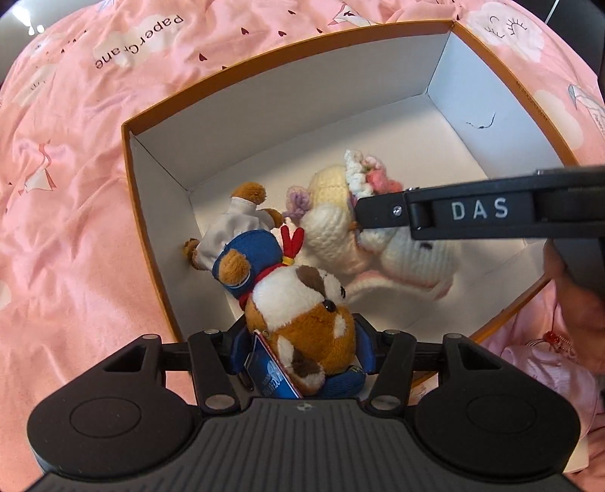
Of the cream crochet doll located at [333, 227] and the rumpled pink bedcover located at [76, 189], the one nearer the lens is the cream crochet doll.
Of the two, the orange-rimmed white box located at [303, 95] and the brown-and-white plush dog located at [303, 303], the farther is the orange-rimmed white box.
Comparing the point at [249, 32] with the point at [481, 92], the object at greater depth is the point at [249, 32].
The camera is separated from the point at [334, 44] by 16.7 cm.
The depth of the point at [309, 234] is 16.8 cm.
